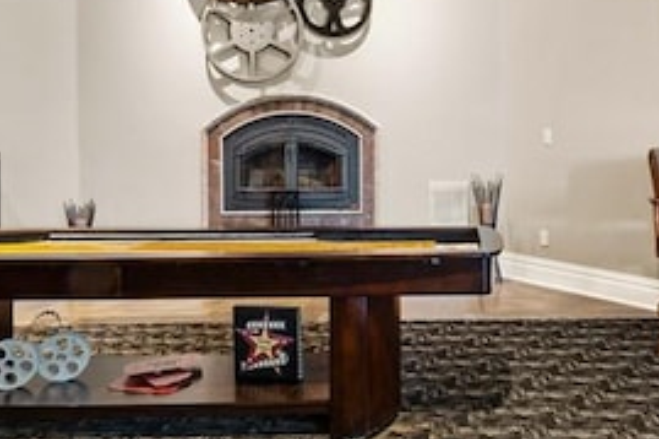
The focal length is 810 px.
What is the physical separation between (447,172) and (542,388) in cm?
271

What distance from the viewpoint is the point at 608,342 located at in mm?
4076

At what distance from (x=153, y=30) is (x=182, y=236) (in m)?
3.22

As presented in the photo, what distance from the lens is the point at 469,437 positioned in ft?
9.71

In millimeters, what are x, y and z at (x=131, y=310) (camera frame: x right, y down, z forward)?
(-1179, 533, 5385)

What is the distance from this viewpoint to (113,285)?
2.87 metres

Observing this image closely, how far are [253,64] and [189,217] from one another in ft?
3.99

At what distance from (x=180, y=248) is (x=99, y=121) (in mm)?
3523

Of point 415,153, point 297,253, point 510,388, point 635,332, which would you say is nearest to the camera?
point 297,253

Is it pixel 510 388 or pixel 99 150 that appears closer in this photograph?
pixel 510 388

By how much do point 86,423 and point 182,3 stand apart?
3614 millimetres

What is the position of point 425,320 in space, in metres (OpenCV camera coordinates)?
(0.56, 0.57, 4.72)

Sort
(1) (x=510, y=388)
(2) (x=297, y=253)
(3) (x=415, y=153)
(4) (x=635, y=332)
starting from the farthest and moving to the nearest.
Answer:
(3) (x=415, y=153)
(4) (x=635, y=332)
(1) (x=510, y=388)
(2) (x=297, y=253)

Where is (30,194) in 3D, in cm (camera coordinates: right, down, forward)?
(-205, -20, 620)

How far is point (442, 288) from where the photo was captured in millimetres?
2779

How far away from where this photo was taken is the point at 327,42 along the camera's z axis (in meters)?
5.96

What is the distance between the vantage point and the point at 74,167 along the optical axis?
6.38 m

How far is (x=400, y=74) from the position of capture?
19.4 ft

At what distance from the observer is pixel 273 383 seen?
3.22 meters

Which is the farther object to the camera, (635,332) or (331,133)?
(331,133)

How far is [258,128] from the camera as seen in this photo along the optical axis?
6118mm

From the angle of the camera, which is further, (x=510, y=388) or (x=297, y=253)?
(x=510, y=388)

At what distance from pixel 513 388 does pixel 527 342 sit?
2.41 feet
